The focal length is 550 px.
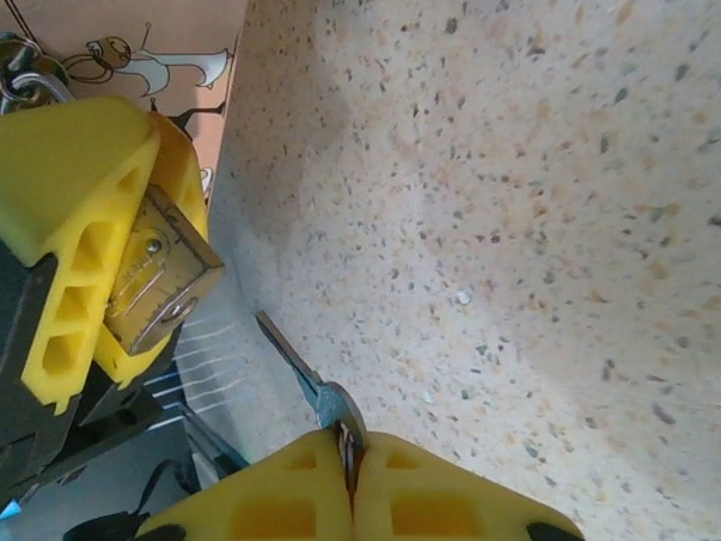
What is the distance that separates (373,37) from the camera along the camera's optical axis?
14.2 cm

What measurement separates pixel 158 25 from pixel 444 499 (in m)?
0.130

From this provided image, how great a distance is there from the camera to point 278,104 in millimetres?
204

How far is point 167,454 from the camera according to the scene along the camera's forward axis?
66.4cm

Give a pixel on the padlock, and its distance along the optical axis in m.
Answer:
[162,287], 0.115 m

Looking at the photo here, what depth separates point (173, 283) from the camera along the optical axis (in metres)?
0.114

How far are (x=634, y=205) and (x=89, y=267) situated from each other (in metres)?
0.102

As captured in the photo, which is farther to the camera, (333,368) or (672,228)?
(333,368)

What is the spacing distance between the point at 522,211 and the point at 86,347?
0.315 ft

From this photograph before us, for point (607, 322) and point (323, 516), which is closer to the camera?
point (323, 516)

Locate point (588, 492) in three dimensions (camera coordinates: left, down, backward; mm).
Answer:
(-48, 47, -117)

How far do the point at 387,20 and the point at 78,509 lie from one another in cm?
67.3

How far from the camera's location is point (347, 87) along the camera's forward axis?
0.524 ft

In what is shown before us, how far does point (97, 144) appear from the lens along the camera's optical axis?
0.351ft

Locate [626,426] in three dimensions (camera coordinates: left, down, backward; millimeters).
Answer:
(-50, 29, -104)

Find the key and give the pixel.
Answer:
(302,371)

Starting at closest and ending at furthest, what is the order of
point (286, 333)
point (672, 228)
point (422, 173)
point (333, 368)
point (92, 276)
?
point (672, 228) → point (92, 276) → point (422, 173) → point (333, 368) → point (286, 333)

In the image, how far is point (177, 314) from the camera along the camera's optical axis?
121 millimetres

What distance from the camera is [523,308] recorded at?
120 mm
